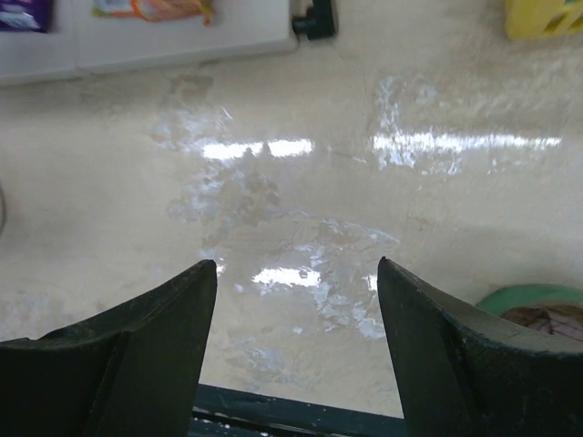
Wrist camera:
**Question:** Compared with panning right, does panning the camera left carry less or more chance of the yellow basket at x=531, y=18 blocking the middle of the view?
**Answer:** less

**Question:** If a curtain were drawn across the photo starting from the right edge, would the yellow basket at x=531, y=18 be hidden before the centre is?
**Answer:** yes

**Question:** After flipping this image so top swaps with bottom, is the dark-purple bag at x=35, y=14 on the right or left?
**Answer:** left

